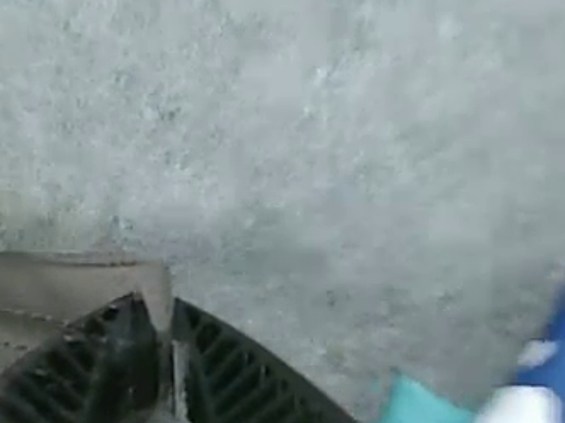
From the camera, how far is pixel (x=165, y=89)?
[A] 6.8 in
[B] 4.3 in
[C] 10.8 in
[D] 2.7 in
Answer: A
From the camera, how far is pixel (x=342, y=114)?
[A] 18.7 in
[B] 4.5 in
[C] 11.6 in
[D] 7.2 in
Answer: D
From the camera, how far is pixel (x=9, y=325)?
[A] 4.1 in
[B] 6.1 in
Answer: B
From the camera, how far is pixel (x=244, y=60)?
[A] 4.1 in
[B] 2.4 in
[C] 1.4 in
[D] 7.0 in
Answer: D
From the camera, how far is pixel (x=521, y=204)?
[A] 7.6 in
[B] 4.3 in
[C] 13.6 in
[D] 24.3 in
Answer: A
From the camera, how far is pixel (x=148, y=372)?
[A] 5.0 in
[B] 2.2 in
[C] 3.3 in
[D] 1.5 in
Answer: A
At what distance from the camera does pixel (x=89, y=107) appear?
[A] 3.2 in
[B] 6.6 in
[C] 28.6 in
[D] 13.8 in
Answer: B
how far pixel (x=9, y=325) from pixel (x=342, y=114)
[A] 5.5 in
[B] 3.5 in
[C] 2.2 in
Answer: B
